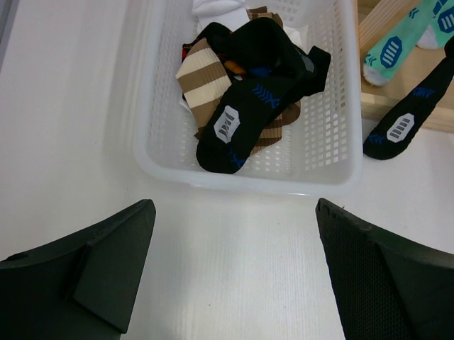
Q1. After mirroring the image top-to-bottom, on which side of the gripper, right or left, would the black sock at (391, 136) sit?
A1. right

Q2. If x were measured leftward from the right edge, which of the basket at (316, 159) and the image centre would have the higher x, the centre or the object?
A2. the centre

